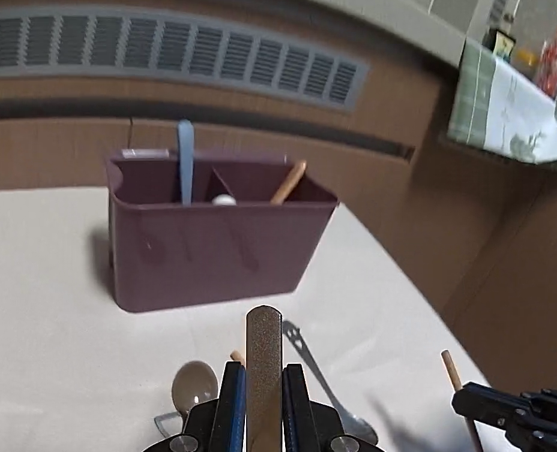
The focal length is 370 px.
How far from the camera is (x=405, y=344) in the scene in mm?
348

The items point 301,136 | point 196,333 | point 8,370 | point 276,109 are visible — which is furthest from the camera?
point 301,136

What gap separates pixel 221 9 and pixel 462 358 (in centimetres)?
47.2

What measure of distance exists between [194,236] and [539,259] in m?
0.83

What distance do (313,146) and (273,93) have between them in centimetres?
10.3

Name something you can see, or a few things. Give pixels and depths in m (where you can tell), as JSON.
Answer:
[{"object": "blue handle", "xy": [185, 159], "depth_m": 0.303}, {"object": "wooden stick", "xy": [289, 183], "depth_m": 0.355}, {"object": "chopstick", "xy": [451, 371]}, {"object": "grey vent", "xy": [134, 50], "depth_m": 0.353}, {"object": "metal spoon", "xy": [263, 440], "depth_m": 0.103}, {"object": "dark purple utensil caddy", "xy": [217, 243], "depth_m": 0.278}]

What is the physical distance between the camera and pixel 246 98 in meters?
0.44

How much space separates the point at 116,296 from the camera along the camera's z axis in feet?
0.93

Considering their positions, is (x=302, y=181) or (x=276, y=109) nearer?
(x=302, y=181)

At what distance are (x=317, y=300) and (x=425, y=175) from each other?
1.304 ft

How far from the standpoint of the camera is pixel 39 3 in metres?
0.28

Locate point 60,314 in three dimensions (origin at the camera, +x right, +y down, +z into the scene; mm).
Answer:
(-177, 67, 256)

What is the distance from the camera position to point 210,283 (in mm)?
302

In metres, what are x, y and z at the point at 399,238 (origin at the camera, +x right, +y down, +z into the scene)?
(0.241, 0.021, 0.710)

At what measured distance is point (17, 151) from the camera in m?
0.35

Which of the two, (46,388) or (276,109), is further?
(276,109)

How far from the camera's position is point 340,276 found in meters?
0.41

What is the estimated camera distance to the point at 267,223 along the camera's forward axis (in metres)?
0.29
